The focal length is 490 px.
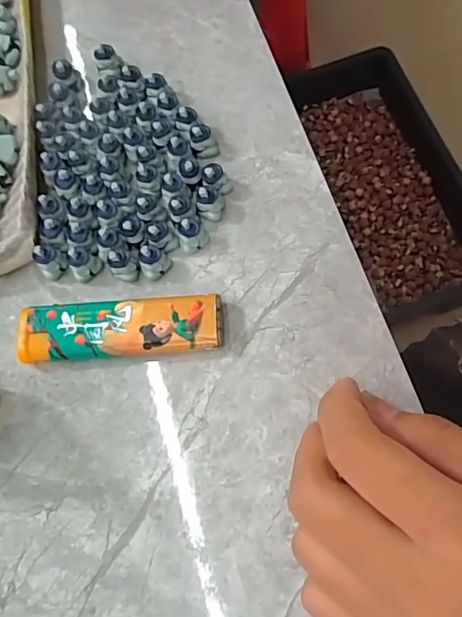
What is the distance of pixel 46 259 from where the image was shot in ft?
0.694

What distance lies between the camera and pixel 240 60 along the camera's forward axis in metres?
0.254

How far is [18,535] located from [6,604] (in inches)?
0.88

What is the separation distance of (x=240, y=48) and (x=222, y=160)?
6.7 centimetres

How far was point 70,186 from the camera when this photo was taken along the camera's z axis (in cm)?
22.5

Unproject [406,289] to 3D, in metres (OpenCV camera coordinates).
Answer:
(0.364, -0.036, 0.984)

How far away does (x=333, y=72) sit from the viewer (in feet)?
3.694

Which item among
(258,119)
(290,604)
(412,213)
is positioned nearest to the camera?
(290,604)

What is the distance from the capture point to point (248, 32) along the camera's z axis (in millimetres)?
263

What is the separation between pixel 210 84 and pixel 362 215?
34.37 inches

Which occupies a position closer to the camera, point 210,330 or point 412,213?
point 210,330

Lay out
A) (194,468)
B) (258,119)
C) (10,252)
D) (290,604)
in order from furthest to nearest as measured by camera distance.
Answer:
(258,119) → (10,252) → (194,468) → (290,604)

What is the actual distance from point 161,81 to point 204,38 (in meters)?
0.043

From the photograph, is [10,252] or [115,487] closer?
[115,487]

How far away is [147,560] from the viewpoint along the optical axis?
0.173m

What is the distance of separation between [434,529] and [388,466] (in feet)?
0.062

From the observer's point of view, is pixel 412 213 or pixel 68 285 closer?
pixel 68 285

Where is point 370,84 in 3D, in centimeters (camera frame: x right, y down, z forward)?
(32.9, -51.5, 115.2)

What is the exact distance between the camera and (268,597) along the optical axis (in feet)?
0.535

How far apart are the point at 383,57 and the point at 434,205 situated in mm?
351

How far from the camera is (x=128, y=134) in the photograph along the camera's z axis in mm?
228

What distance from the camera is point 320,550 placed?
0.137m

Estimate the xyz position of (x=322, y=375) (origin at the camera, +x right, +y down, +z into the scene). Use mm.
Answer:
(37, 27, 190)
